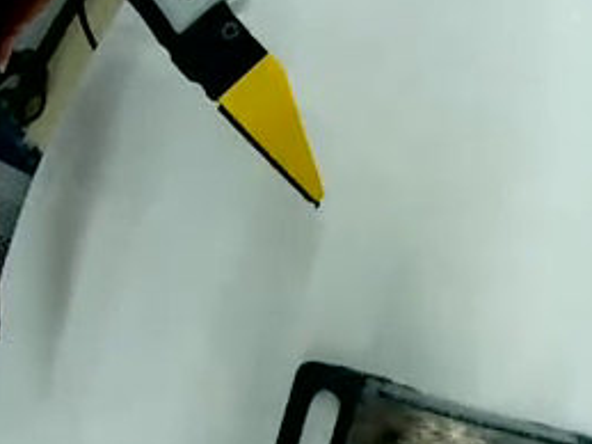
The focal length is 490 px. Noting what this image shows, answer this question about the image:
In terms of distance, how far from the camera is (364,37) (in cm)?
22.5

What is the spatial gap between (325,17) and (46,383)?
0.757ft

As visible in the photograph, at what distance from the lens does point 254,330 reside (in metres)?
0.196

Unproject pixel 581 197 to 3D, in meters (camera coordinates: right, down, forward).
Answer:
(0.119, -0.013, 0.179)

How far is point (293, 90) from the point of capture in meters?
0.224

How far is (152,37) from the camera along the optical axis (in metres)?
0.258

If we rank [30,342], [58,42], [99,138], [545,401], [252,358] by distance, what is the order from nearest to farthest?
[545,401] → [252,358] → [30,342] → [99,138] → [58,42]

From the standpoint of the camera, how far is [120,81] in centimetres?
25.4

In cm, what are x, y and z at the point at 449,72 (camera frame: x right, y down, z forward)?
(6.8, -7.1, 20.9)

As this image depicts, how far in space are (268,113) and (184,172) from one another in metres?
0.097

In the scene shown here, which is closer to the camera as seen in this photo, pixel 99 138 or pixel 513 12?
pixel 513 12

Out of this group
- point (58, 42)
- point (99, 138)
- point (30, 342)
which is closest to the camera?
point (30, 342)

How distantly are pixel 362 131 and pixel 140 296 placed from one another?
123 millimetres

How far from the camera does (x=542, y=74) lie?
19.9cm

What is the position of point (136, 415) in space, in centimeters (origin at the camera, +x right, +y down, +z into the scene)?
(-7.5, 8.3, 19.8)

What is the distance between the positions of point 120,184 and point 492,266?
17.9 centimetres

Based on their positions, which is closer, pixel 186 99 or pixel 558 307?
pixel 558 307

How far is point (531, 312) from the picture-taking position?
17.2cm

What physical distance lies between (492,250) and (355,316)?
0.202 feet

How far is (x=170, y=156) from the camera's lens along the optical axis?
0.230 m

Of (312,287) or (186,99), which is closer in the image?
(312,287)

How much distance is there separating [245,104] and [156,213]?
0.340 ft

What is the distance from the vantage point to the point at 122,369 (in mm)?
205
